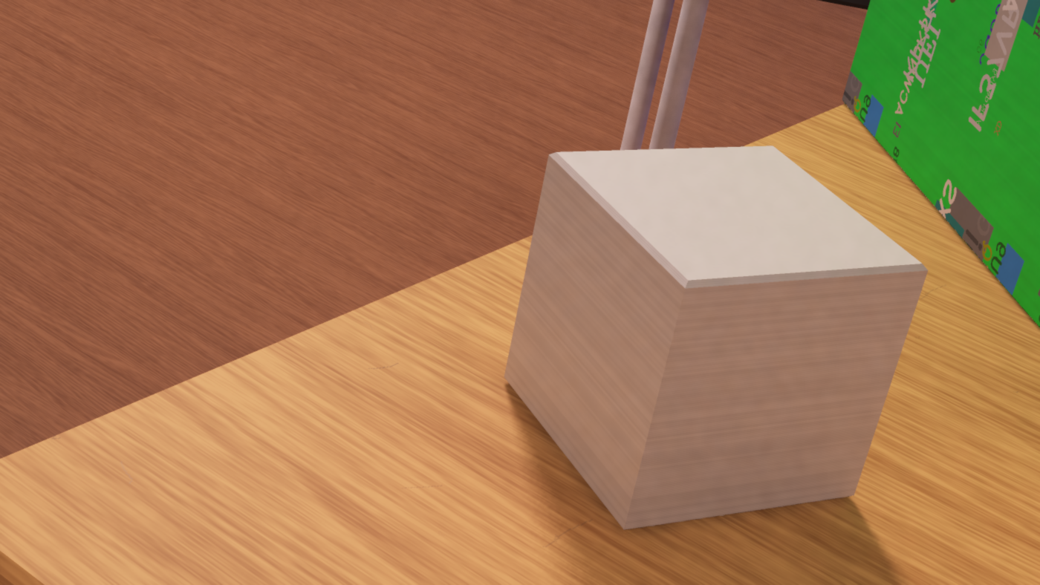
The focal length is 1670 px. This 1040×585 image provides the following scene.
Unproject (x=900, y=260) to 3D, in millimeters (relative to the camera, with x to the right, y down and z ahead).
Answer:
(68, -6, 298)

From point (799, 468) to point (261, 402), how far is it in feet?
0.34

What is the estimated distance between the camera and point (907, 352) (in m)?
0.38

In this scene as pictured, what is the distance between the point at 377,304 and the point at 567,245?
6.2 cm

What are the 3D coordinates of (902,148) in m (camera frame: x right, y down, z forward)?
(0.110, -0.042, 0.480)

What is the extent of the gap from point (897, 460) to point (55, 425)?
138.7 centimetres

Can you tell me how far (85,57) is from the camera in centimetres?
243.4

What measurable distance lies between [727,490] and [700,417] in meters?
0.02

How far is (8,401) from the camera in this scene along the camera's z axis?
164.0cm

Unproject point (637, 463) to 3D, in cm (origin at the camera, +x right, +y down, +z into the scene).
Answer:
(2.1, 3.0, 29.3)

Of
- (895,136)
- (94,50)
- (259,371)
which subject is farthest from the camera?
(94,50)

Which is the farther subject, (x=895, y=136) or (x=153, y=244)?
(x=153, y=244)

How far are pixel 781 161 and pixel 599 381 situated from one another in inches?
2.46

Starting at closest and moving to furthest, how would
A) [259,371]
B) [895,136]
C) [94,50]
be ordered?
[259,371]
[895,136]
[94,50]

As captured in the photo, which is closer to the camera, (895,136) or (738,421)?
(738,421)

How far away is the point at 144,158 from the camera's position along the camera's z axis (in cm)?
217.3

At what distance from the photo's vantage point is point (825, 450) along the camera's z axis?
0.31 m

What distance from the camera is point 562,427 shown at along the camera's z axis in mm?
317

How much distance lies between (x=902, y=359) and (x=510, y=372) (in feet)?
0.32

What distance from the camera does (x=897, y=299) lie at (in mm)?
299

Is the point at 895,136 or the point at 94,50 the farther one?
the point at 94,50

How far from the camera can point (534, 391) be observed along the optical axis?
326 millimetres

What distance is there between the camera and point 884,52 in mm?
496
